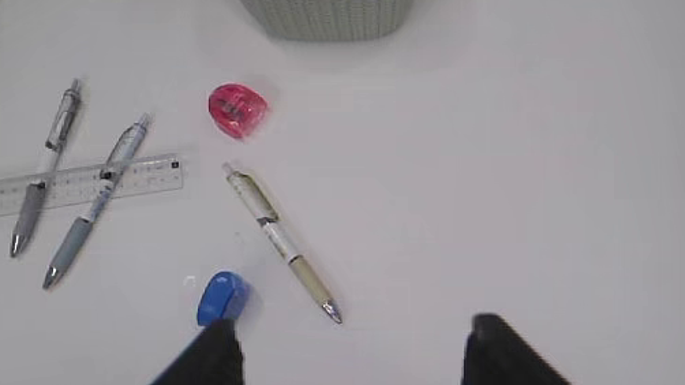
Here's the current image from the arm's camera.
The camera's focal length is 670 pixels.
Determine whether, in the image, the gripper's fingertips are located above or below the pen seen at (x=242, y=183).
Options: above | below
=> below
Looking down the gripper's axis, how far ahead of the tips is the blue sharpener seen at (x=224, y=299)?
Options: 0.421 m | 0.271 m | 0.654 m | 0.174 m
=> 0.271 m
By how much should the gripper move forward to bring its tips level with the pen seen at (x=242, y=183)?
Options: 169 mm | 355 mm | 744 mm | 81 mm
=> 355 mm
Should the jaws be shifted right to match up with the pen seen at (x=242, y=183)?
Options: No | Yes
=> No
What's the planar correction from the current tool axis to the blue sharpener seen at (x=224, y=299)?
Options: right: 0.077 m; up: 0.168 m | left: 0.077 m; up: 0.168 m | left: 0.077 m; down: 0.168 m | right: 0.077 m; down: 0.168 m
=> left: 0.077 m; down: 0.168 m
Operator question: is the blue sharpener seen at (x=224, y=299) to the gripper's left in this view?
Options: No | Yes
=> Yes
